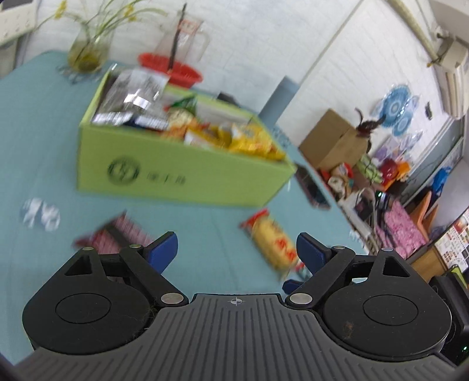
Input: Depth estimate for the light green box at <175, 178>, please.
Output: 242 millimeters
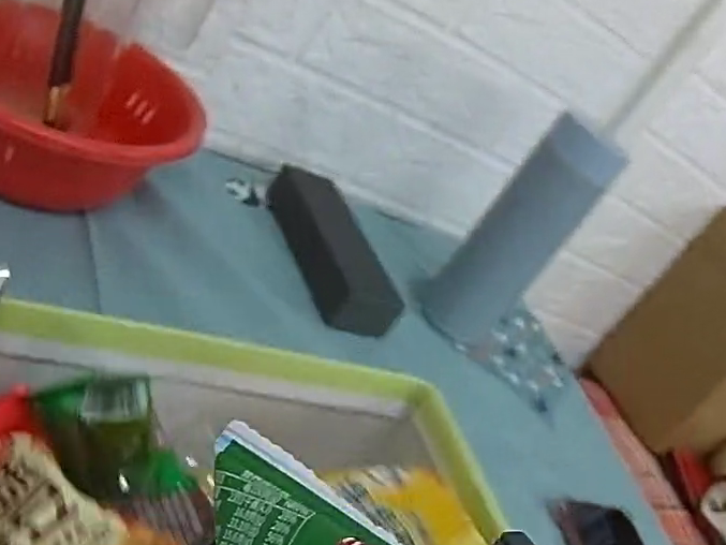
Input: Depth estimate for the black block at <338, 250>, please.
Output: 525 millimeters
